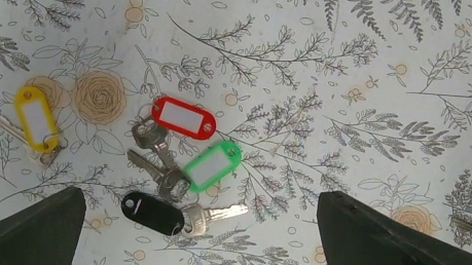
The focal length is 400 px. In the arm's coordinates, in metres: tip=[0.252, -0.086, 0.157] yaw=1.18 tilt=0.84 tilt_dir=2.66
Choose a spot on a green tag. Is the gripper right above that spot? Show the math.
Green tag: at (219, 161)
Going straight down, the gripper lands at: (183, 165)
Gap right in the image ≈ 0.026 m
Gap up in the image ≈ 0.002 m
Image right, in the arm's axes = (cos(yaw), sin(yaw)) = (cos(1.18), sin(1.18)) = (0.381, 0.925)
Image up, in the arm's axes = (-sin(yaw), cos(yaw)) = (-0.925, 0.381)
Move = gap right * image right + gap up * image up = 0.026 * (0.381, 0.925) + 0.002 * (-0.925, 0.381) = (0.008, 0.025) m
Target = tip + move = (0.252, -0.086) + (0.008, 0.025) = (0.260, -0.061) m
Distance to move = sqrt(0.008^2 + 0.025^2) = 0.026 m
Lined up (within 0.02 m)? 0.026 >= 0.02, so no
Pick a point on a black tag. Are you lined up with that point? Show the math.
Black tag: at (141, 207)
Going straight down, the gripper lands at: (183, 165)
Gap right in the image ≈ -0.031 m
Gap up in the image ≈ -0.031 m
Image right, in the arm's axes = (cos(yaw), sin(yaw)) = (cos(1.18), sin(1.18)) = (0.381, 0.925)
Image up, in the arm's axes = (-sin(yaw), cos(yaw)) = (-0.925, 0.381)
Move = gap right * image right + gap up * image up = -0.031 * (0.381, 0.925) + (-0.031) * (-0.925, 0.381) = (0.017, -0.040) m
Target = tip + move = (0.252, -0.086) + (0.017, -0.040) = (0.269, -0.126) m
Distance to move = sqrt(0.017^2 + (-0.040)^2) = 0.043 m
Lined up (within 0.02 m)? 0.043 >= 0.02, so no
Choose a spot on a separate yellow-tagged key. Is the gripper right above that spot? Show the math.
Separate yellow-tagged key: at (40, 130)
Going straight down, the gripper lands at: (183, 165)
Gap right in the image ≈ -0.102 m
Gap up in the image ≈ 0.025 m
Image right, in the arm's axes = (cos(yaw), sin(yaw)) = (cos(1.18), sin(1.18)) = (0.381, 0.925)
Image up, in the arm's axes = (-sin(yaw), cos(yaw)) = (-0.925, 0.381)
Move = gap right * image right + gap up * image up = -0.102 * (0.381, 0.925) + 0.025 * (-0.925, 0.381) = (-0.062, -0.085) m
Target = tip + move = (0.252, -0.086) + (-0.062, -0.085) = (0.190, -0.171) m
Distance to move = sqrt((-0.062)^2 + (-0.085)^2) = 0.105 m
Lined up (within 0.02 m)? 0.105 >= 0.02, so no
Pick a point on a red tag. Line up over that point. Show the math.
Red tag: at (176, 115)
Going straight down, the gripper lands at: (183, 165)
Gap right in the image ≈ -0.005 m
Gap up in the image ≈ 0.037 m
Image right, in the arm's axes = (cos(yaw), sin(yaw)) = (cos(1.18), sin(1.18)) = (0.381, 0.925)
Image up, in the arm's axes = (-sin(yaw), cos(yaw)) = (-0.925, 0.381)
Move = gap right * image right + gap up * image up = -0.005 * (0.381, 0.925) + 0.037 * (-0.925, 0.381) = (-0.036, 0.009) m
Target = tip + move = (0.252, -0.086) + (-0.036, 0.009) = (0.216, -0.077) m
Distance to move = sqrt((-0.036)^2 + 0.009^2) = 0.037 m
Lined up already (within 0.02 m)? 0.037 >= 0.02, so no
